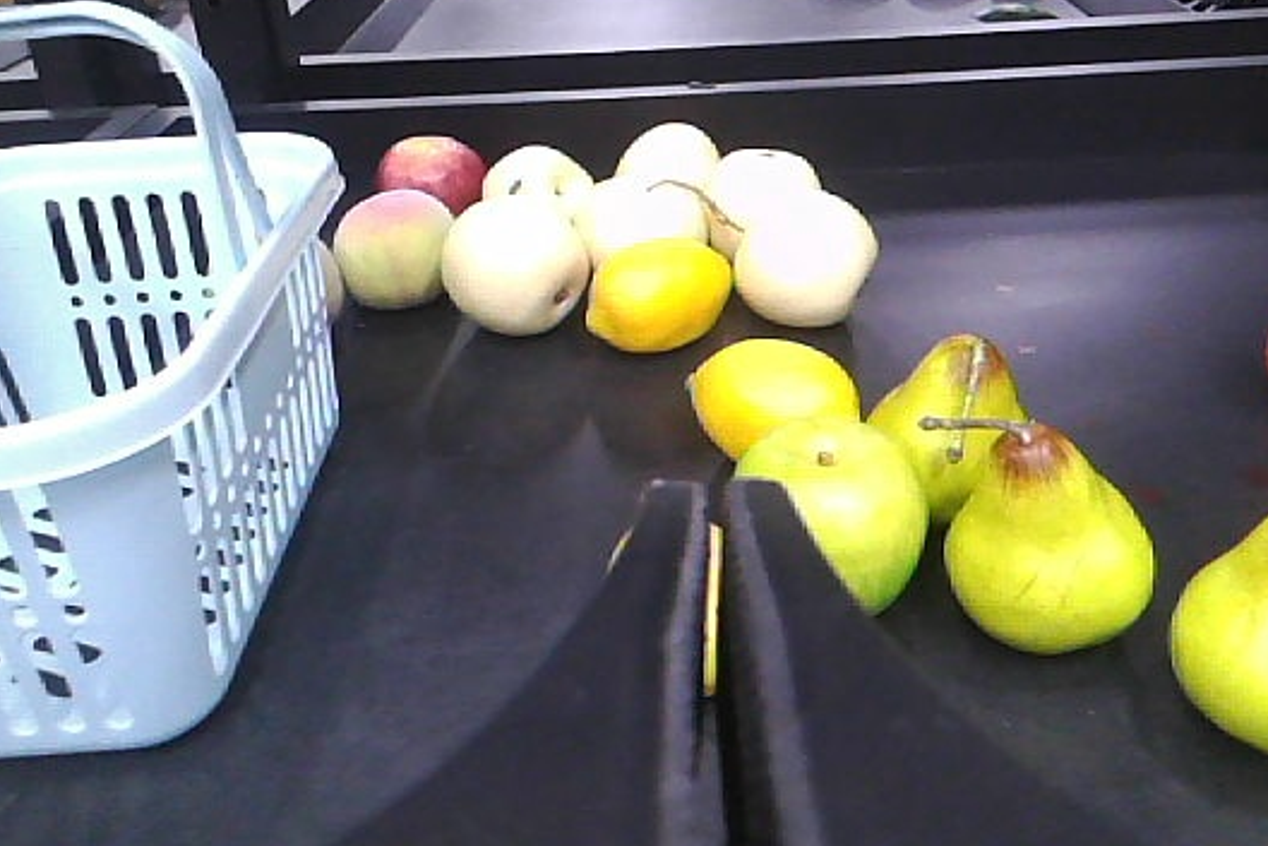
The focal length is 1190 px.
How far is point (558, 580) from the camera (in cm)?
51.9
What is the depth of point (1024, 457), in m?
0.442
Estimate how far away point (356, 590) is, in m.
0.521
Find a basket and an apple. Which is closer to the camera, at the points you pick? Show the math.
Basket: at (142, 392), depth ≈ 37.4 cm
Apple: at (851, 484), depth ≈ 46.0 cm
Compare the depths: 37.4 < 46.0
Closer to the camera: basket
